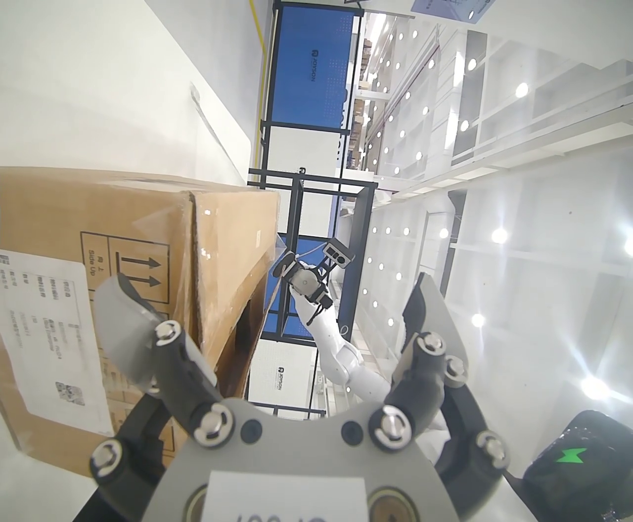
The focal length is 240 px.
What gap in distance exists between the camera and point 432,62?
5562mm

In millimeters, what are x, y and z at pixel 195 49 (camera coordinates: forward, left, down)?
(1348, 648, -1310)

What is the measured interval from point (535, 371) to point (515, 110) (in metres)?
4.606

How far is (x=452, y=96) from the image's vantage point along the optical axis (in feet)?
16.444

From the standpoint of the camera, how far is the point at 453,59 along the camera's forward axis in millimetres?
4908

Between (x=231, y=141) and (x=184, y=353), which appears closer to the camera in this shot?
(x=184, y=353)

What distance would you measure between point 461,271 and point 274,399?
4.767 metres

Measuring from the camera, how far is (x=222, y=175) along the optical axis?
1.851 ft

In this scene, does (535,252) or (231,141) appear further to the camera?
(535,252)

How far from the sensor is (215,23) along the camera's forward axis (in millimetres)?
1519

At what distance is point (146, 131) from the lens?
28.8 cm

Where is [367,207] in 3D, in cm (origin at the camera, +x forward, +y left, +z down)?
(102.7, -28.1, -25.0)

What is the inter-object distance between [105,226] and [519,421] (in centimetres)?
587.5

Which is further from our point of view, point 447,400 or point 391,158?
point 391,158

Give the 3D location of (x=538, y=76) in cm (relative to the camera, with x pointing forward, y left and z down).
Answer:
(350.3, -396.4, -317.9)

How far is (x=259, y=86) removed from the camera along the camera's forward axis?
8.785ft

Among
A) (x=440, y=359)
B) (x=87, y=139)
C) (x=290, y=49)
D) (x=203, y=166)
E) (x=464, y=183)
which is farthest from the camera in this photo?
(x=464, y=183)

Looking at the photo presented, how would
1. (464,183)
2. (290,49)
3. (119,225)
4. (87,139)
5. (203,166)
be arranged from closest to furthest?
(119,225)
(87,139)
(203,166)
(290,49)
(464,183)

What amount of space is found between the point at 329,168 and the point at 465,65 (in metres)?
4.963

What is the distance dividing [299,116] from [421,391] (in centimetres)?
334.6

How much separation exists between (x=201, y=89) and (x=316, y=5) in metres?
3.603

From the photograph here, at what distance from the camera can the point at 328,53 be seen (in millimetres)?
2714

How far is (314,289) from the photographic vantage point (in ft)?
1.623
